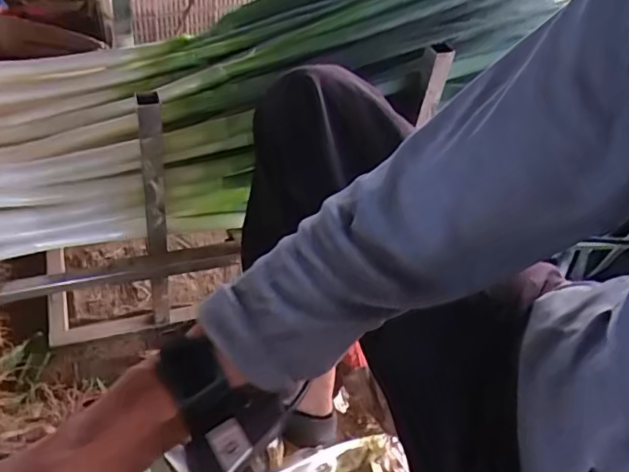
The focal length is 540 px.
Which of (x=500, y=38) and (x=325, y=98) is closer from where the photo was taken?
(x=325, y=98)

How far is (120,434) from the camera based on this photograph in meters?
0.324

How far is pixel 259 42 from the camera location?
0.746m

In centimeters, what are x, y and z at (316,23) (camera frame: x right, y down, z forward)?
(0.2, -29.4, 73.1)

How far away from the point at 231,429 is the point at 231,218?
1.529 ft

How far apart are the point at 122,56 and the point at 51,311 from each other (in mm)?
443

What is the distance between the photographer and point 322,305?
1.170 ft

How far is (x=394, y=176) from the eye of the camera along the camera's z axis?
0.352 metres

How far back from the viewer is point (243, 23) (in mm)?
778

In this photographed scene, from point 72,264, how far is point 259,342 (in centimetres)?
75.4

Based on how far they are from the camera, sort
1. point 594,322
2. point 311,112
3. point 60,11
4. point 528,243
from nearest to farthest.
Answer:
point 528,243 < point 594,322 < point 311,112 < point 60,11

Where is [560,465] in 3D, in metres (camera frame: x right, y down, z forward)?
(0.152, 0.143, 0.351)

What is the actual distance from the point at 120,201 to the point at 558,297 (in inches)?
20.16

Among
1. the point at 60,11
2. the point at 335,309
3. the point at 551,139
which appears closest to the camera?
the point at 551,139

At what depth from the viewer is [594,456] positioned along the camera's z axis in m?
0.336

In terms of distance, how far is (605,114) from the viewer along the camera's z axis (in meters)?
0.260

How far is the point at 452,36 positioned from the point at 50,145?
1.771 feet

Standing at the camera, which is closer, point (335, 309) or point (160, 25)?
point (335, 309)

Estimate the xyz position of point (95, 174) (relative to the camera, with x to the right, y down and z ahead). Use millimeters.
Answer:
(-268, -76, 636)

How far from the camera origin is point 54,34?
1.136 m

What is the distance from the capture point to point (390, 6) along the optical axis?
71.6 centimetres

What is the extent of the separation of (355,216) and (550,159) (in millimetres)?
129

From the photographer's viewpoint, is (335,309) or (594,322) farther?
(594,322)
